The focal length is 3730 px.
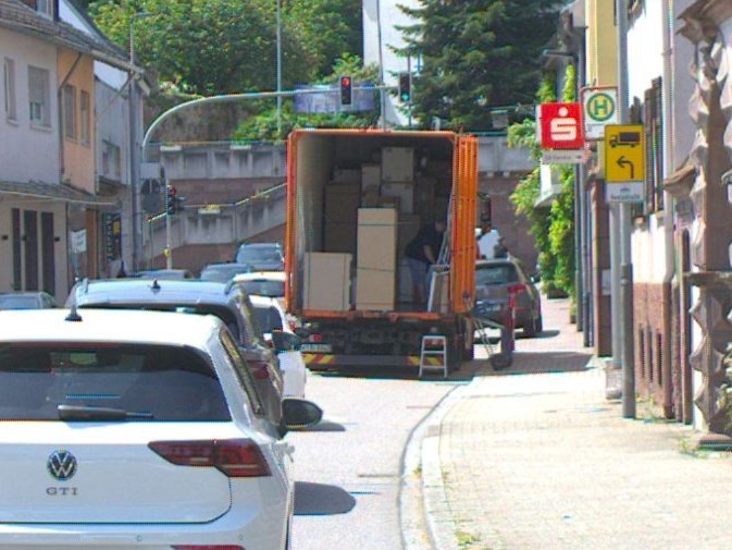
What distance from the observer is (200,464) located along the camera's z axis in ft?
46.6

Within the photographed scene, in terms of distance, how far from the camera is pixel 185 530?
14.1m

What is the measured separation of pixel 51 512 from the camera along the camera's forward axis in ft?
46.4

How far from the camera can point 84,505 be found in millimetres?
14163

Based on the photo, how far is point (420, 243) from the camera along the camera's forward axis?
59306mm

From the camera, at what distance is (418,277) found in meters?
59.3
